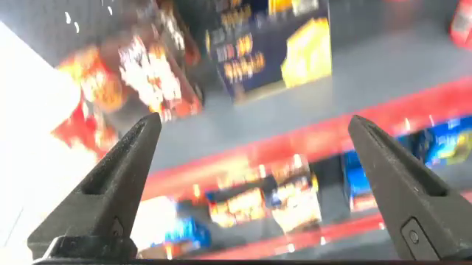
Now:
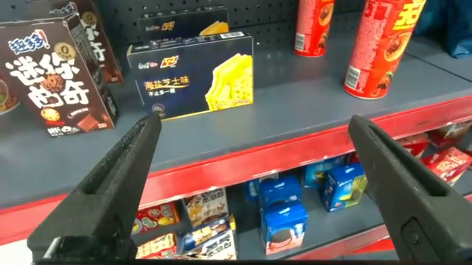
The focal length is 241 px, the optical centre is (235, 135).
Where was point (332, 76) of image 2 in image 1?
[434, 20]
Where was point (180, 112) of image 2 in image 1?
[258, 90]
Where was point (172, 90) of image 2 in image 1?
[249, 71]
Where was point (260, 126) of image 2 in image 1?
[340, 97]
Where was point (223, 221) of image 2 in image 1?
[305, 180]
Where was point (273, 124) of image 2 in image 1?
[355, 94]
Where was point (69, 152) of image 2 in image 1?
[173, 132]
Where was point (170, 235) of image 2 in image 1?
[257, 189]
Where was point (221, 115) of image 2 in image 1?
[299, 89]
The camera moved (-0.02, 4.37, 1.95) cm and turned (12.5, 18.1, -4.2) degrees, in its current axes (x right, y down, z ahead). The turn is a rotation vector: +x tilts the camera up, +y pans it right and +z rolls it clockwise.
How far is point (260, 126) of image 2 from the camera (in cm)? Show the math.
In image 1: (340, 97)
Lens distortion: small
With the camera's turn undone = (340, 97) rotated by (-12.5, -18.1, 4.2) degrees = (258, 156)
Disparity in y = 156 - 126 = 30 px
Pixels from centre = 156 - 135 = 21 px
Depth = (focal length × move down - pixels from centre × move ahead) / disparity = (241 × 4.37 - 21 × 1.95) / 30 = (1053.17 - 40.95) / 30 = 1012.22 / 30 = 33.7 cm
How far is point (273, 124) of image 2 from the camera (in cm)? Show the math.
In image 1: (355, 94)
Lens distortion: small
With the camera's turn undone = (355, 94) rotated by (-12.5, -18.1, 4.2) degrees = (270, 154)
Disparity in y = 154 - 124 = 30 px
Pixels from centre = 154 - 135 = 19 px
Depth = (focal length × move down - pixels from centre × move ahead) / disparity = (241 × 4.37 - 19 × 1.95) / 30 = (1053.17 - 37.05) / 30 = 1016.12 / 30 = 33.9 cm
